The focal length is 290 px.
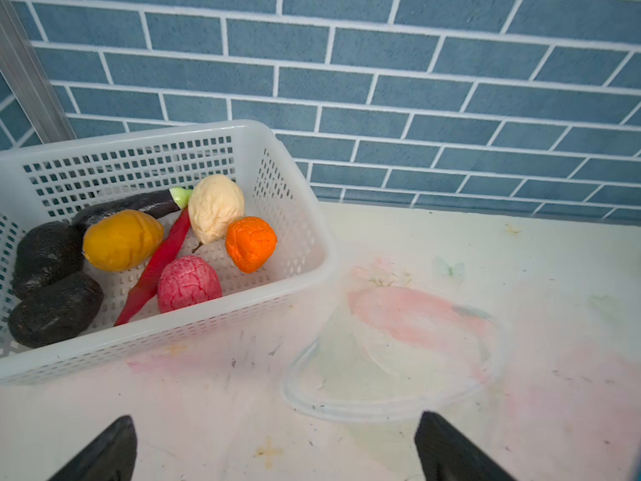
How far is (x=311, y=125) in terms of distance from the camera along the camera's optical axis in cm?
42.6

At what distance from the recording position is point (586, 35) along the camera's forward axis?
1.269 ft

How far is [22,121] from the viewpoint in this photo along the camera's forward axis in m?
0.325

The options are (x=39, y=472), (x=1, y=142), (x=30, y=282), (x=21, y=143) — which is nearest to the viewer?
(x=39, y=472)

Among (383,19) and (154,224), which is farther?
(383,19)

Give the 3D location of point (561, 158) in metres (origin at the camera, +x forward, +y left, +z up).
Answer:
(0.500, -0.350, 0.112)

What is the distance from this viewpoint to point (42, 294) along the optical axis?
24.0 cm

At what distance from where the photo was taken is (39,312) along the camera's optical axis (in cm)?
23.0

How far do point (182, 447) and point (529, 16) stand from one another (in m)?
0.539

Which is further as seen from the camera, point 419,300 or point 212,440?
point 419,300

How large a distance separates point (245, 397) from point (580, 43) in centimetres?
51.7

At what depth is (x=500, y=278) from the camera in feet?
1.424

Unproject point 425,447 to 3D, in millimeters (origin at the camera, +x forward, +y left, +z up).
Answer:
(88, -31, -58)

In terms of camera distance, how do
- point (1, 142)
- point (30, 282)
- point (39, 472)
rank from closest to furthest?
point (39, 472) → point (30, 282) → point (1, 142)

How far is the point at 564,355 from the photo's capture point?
37.3 cm

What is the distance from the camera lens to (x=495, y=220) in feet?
1.684

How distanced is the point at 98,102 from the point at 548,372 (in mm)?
643

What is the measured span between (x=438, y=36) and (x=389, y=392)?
1.218 feet

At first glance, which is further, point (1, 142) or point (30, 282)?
point (1, 142)

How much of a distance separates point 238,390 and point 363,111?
1.194 ft

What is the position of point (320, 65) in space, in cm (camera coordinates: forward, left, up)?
(37.3, 0.4, 20.0)

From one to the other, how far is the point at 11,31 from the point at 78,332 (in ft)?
1.092

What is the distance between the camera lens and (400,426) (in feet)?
0.926
